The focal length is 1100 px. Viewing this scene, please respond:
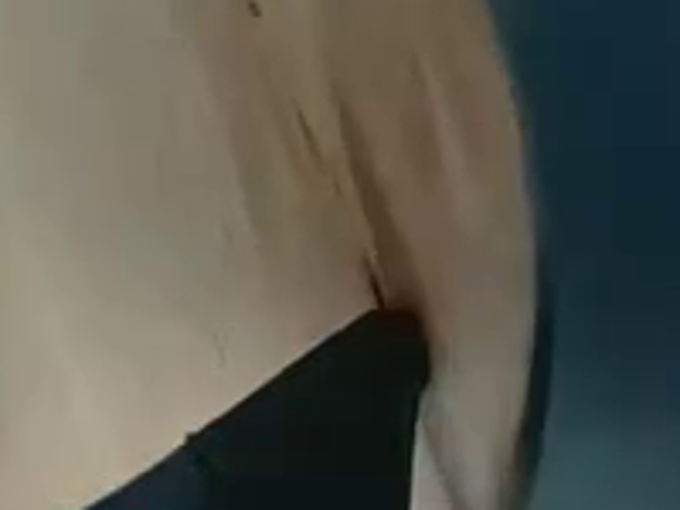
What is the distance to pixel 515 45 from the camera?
95 mm

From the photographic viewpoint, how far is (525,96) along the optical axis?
3.80 inches

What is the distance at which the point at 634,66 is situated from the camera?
9.2 cm

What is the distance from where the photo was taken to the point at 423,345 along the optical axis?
0.10m

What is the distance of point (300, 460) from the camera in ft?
0.24

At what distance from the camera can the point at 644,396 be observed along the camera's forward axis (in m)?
0.10

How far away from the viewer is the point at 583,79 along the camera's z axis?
9.4cm

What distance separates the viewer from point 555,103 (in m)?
0.10

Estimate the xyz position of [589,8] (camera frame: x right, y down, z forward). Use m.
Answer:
(0.022, -0.021, 0.092)

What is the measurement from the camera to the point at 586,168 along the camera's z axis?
9.7cm
